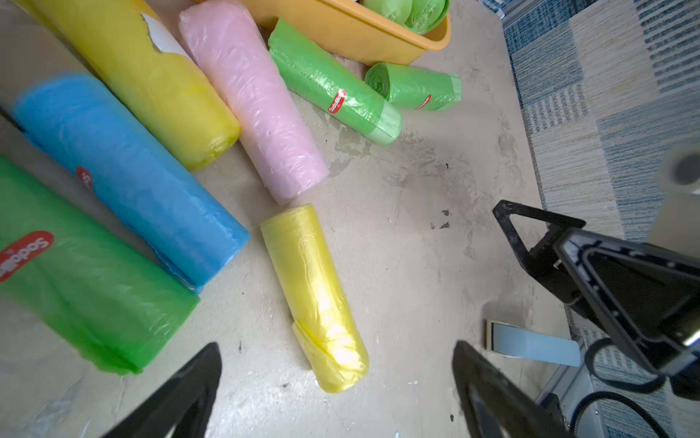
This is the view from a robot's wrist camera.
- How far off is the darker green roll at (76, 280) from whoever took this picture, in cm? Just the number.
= 11.1
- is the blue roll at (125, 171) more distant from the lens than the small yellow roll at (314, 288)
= Nope
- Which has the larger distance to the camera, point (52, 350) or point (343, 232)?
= point (343, 232)
